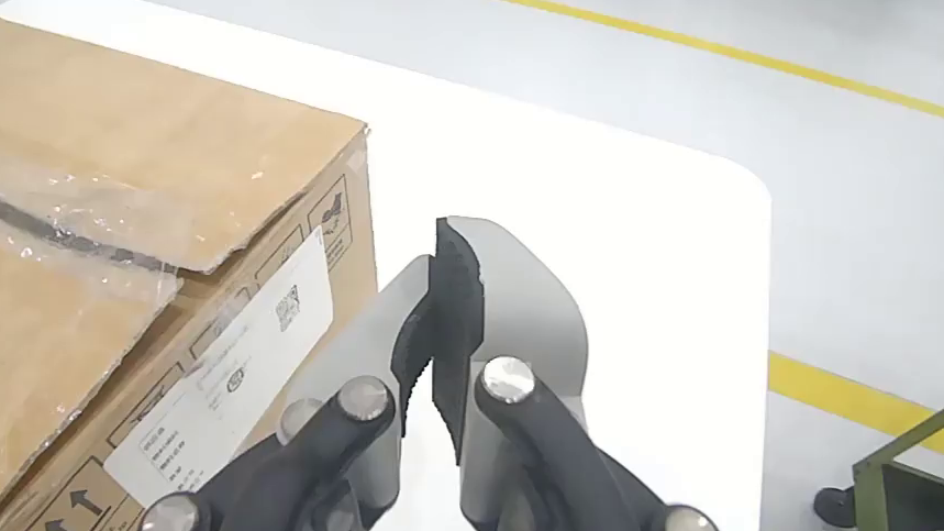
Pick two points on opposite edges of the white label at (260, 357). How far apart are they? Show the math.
True size ≈ 12.6 cm
Opposite edges: (133, 497), (329, 282)
Size in pixels = √((329 - 133)² + (497 - 282)²) = 291 px
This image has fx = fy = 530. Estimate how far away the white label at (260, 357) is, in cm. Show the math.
Depth = focal length · true size / size in pixels = 530 · 12.6 / 291 = 22.9 cm
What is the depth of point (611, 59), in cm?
193.2
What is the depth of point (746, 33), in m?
2.156
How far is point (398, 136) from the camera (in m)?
0.532
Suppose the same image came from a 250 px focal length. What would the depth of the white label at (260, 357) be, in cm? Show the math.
Depth = focal length · true size / size in pixels = 250 · 12.6 / 291 = 10.8 cm
